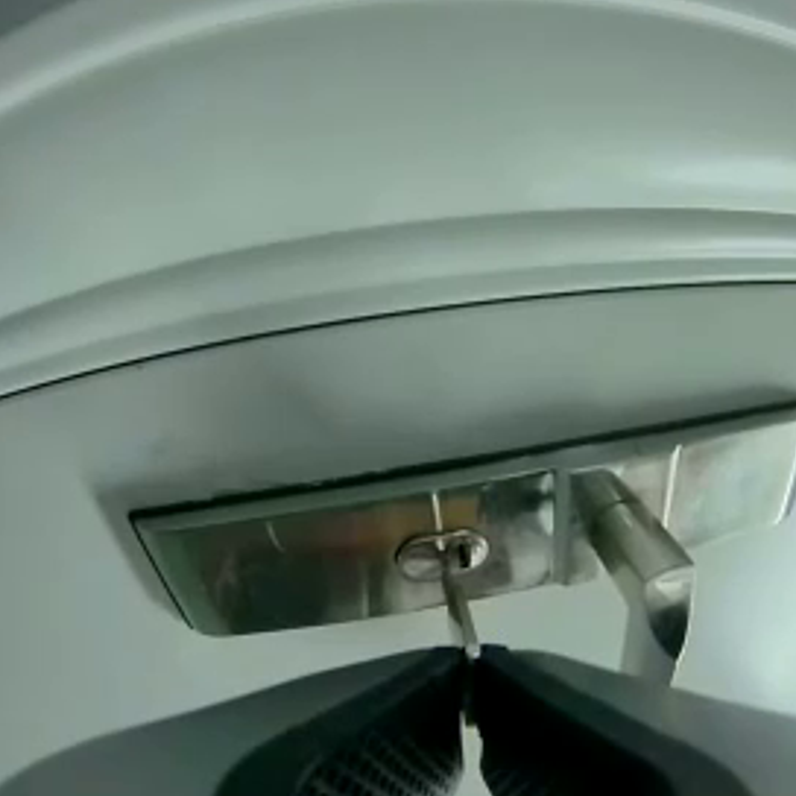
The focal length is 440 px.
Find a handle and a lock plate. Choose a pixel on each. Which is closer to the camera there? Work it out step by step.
Handle: pixel (648, 563), depth: about 14.9 cm
Lock plate: pixel (279, 557), depth: about 17.2 cm
Compare the depths: 14.9 < 17.2
Closer: handle
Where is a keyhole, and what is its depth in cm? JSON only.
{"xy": [460, 554], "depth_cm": 17.9}
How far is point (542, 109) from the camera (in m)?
0.106
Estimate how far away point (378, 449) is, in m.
0.167
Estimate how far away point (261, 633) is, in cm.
19.0
